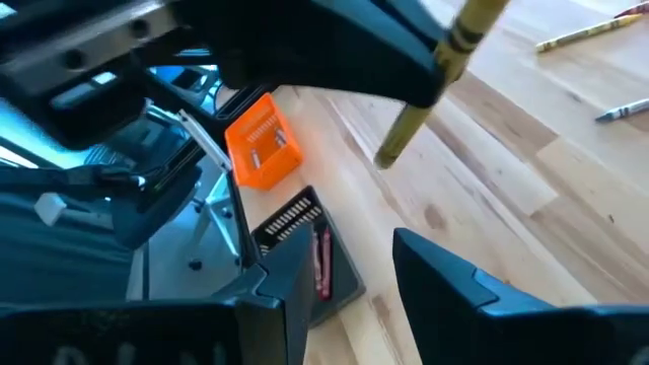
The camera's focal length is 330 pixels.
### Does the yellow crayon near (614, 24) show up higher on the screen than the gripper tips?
Yes.

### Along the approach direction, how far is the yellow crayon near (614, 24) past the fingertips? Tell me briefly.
11.5 inches forward.

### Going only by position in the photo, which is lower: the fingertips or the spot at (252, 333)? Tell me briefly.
In the photo, the spot at (252, 333) appears lower than the fingertips.

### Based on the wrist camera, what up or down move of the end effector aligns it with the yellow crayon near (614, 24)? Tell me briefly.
It's 3.6 inches up.

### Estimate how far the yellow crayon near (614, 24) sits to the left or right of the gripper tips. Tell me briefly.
It's 11.5 inches to the right.

